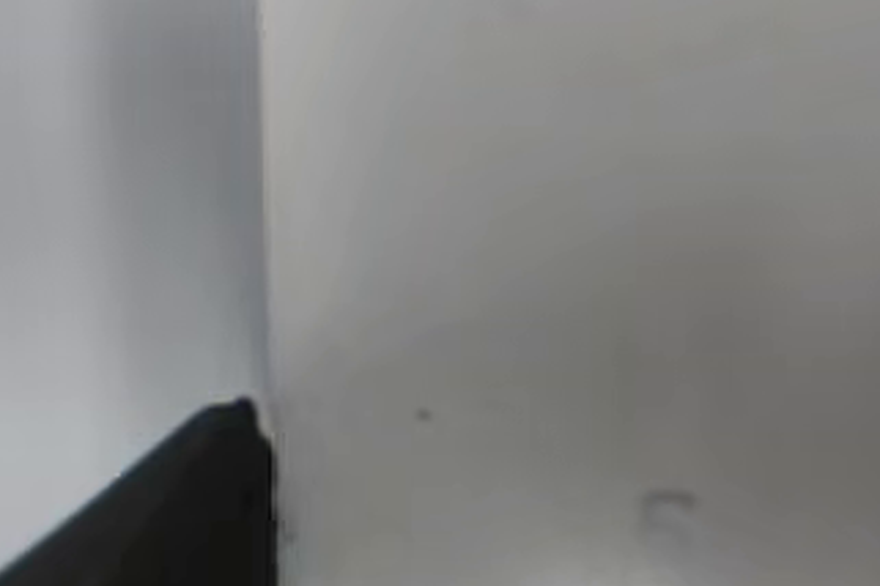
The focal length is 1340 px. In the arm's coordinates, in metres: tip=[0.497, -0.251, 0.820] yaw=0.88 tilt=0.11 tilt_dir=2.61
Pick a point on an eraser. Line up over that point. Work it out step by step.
Eraser: pixel (651, 343)
Spot straight below the gripper: (629, 488)
Offset right in the image ≈ 0.002 m
Offset up in the image ≈ 0.020 m
Image right, in the arm's axes = (cos(yaw), sin(yaw)) = (cos(0.88), sin(0.88)) = (0.637, 0.771)
Image up, in the arm's axes = (-sin(yaw), cos(yaw)) = (-0.771, 0.637)
Move = offset right · image right + offset up · image up = 0.002 · (0.637, 0.771) + 0.020 · (-0.771, 0.637) = (-0.014, 0.014) m
New position = tip + move = (0.497, -0.251) + (-0.014, 0.014) = (0.483, -0.237) m
Length of the move = √((-0.014)² + 0.014²) = 0.01980 m
Lined up before moving (within 0.02 m)? 0.01980 < 0.02, so yes
